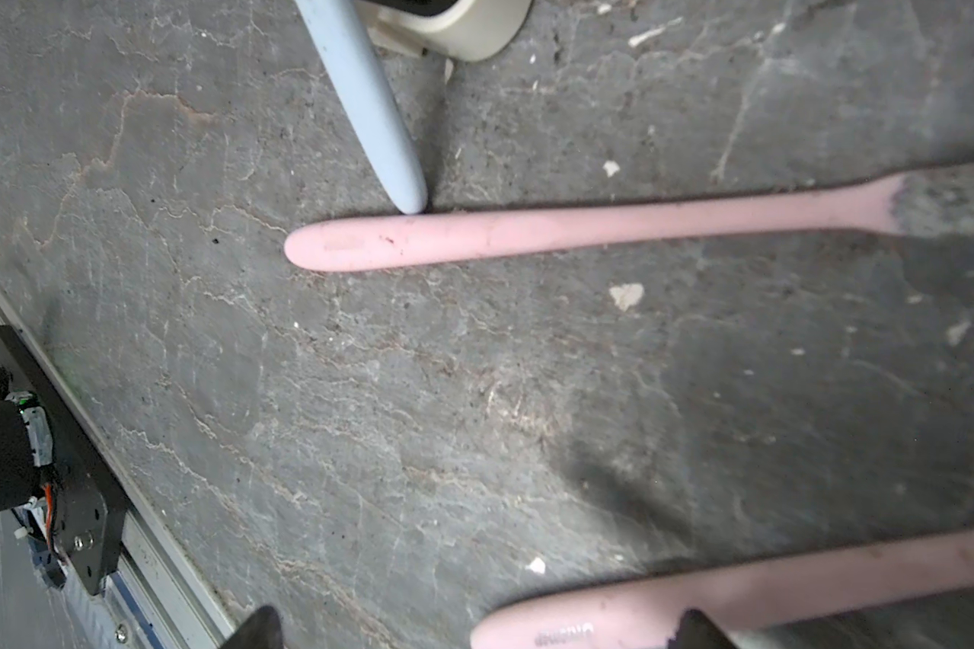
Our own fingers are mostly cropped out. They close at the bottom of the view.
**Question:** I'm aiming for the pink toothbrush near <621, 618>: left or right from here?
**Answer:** right

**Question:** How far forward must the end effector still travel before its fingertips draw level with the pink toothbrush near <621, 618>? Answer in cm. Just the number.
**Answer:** 1.9

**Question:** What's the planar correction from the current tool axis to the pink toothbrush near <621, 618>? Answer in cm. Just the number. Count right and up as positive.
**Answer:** [3.2, -2.2]

